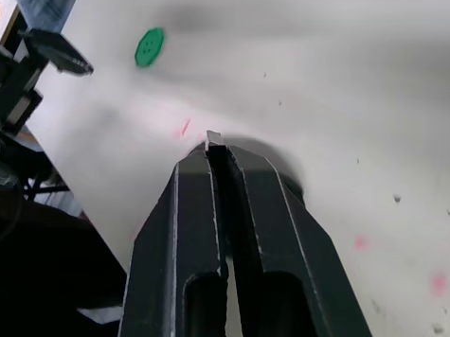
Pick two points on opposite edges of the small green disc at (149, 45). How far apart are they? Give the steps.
Physical size ≈ 4.8 cm
Edges: (137, 66), (160, 28)
Apparent size = √((160 - 137)² + (66 - 28)²) = 44 px
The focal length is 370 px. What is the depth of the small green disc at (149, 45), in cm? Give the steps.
Distance = focal length × physical size / apparent size = 370 × 4.8 / 44 = 40.4 cm
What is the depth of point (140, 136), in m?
0.363
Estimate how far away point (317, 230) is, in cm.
6.7
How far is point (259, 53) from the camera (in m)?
0.280
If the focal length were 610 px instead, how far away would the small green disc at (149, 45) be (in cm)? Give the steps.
Distance = focal length × physical size / apparent size = 610 × 4.8 / 44 = 66.5 cm
